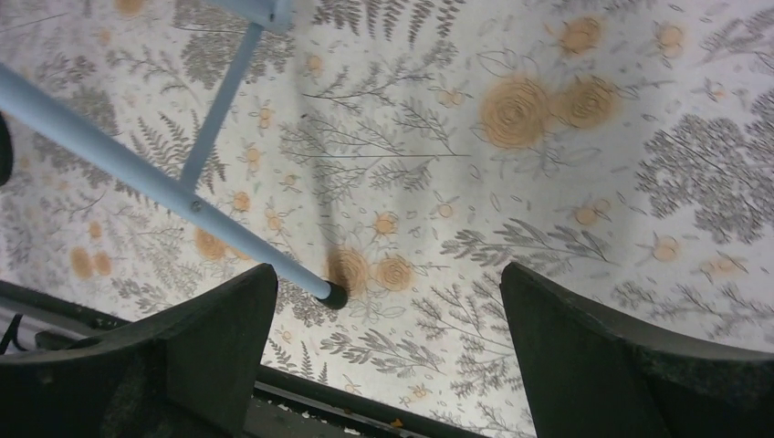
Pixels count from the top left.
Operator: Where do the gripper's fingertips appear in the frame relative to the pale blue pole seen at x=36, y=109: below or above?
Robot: below
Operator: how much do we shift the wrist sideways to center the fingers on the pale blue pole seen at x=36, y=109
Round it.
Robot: left 0.12 meters
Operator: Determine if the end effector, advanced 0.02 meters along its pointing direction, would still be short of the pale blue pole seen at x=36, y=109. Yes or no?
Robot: yes
